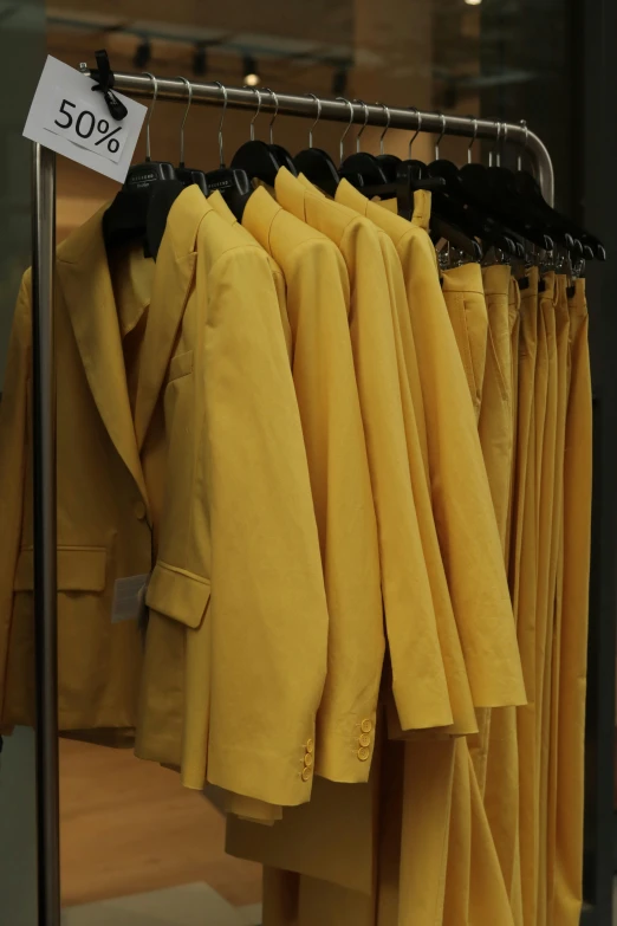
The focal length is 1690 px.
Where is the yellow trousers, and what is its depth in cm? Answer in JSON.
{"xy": [556, 583], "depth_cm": 234.7}
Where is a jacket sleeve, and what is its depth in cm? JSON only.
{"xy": [242, 544], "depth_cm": 179.0}
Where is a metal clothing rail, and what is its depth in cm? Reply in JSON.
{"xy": [345, 111], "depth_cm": 216.6}
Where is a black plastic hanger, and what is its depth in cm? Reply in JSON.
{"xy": [143, 199], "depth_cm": 199.5}
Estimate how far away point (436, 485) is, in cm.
192.0
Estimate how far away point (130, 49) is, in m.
2.40
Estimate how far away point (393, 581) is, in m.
1.82
